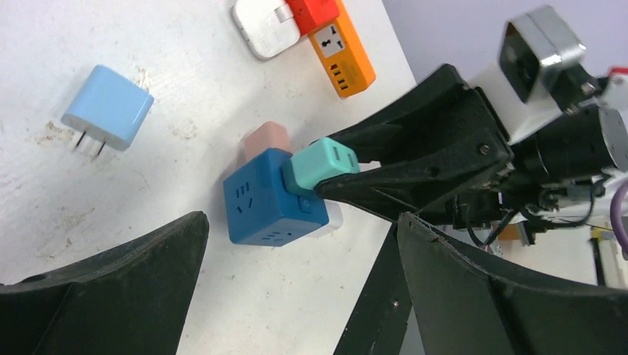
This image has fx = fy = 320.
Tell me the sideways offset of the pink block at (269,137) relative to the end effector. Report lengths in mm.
It comes to 34 millimetres to the left.
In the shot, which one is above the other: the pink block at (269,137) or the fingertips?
The pink block at (269,137) appears above the fingertips in the shot.
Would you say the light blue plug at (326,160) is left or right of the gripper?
The light blue plug at (326,160)? right.
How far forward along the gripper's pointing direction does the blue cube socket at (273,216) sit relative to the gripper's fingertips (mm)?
Something like 44 millimetres.
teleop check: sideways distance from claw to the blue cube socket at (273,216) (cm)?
About 2.3 centimetres to the left.
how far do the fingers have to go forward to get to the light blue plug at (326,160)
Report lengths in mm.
It's 68 millimetres.
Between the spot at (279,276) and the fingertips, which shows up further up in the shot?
In the shot, the fingertips appear further up.
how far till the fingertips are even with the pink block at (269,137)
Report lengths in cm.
Approx. 12.7 centimetres.
